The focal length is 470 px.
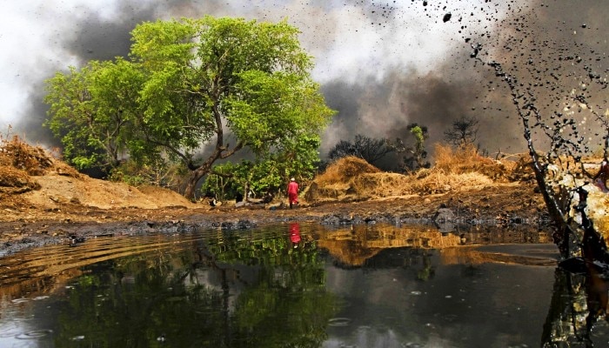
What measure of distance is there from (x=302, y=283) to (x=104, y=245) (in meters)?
5.95

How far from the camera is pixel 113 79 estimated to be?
29234 mm

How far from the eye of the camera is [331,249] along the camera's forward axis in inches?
275

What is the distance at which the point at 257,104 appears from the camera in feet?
89.6

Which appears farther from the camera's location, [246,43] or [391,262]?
[246,43]

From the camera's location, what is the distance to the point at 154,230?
12414 millimetres

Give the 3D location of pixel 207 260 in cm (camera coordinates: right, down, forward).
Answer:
(-130, 116, 625)

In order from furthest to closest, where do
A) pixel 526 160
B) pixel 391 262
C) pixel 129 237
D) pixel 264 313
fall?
pixel 526 160 → pixel 129 237 → pixel 391 262 → pixel 264 313

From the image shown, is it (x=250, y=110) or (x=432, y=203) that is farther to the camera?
(x=250, y=110)

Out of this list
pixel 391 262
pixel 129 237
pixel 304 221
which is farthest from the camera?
pixel 304 221

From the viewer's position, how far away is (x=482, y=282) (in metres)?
4.17

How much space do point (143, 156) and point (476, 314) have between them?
3034 centimetres

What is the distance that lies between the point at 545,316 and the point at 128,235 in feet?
33.9

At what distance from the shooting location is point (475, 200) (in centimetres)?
1341

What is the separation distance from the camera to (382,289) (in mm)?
4098

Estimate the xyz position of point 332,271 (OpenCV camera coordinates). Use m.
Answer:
(0.30, 1.05, 5.00)

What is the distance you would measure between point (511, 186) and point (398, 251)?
33.4 feet

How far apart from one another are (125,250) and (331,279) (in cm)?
487

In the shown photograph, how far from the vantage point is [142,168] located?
3434cm

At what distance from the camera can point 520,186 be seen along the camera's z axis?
1423 centimetres

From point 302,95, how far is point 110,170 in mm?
14372

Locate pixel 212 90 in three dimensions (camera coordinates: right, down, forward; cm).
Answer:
(-572, -518, 2919)

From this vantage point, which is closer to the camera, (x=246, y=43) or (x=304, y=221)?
(x=304, y=221)
